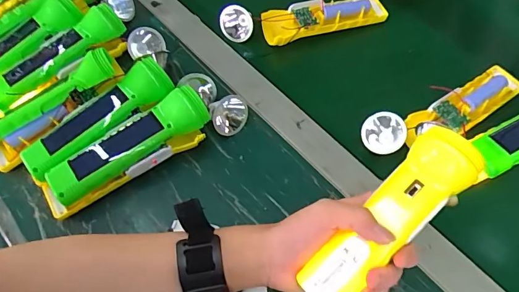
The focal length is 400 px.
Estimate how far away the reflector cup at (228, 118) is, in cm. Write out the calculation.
Endpoints: (229, 94), (229, 136)
Actual size ≈ 4.5 cm
Size in the image = 136 − 94 = 42 px
Distance = focal length × actual size ÷ size in the image = 400 × 4.5 ÷ 42 = 42.9 cm
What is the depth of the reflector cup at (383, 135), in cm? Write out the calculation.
Endpoints: (360, 132), (407, 132)
Actual size ≈ 5.1 cm
Size in the image = 407 − 360 = 47 px
Distance = focal length × actual size ÷ size in the image = 400 × 5.1 ÷ 47 = 43.4 cm
